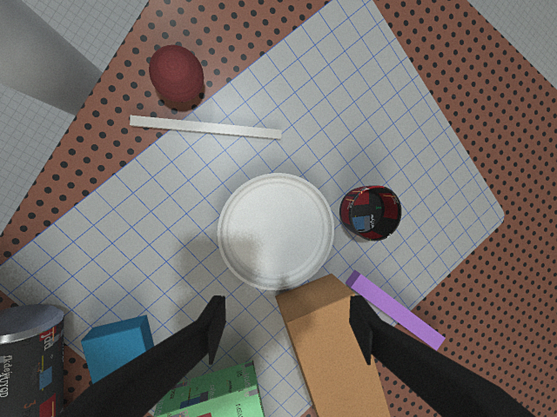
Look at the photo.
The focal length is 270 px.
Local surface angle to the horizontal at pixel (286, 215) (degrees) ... 0
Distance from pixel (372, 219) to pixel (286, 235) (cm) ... 10.9
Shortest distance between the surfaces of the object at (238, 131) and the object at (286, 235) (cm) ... 3.8
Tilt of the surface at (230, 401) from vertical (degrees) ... 90
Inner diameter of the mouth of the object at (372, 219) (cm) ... 5.8
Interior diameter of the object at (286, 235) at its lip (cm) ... 12.5
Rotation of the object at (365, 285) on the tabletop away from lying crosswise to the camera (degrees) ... 38
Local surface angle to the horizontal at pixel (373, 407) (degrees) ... 0
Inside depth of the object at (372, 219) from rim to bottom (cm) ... 3.3
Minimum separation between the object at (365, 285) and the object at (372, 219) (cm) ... 4.4
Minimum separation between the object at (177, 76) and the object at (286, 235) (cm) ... 9.5
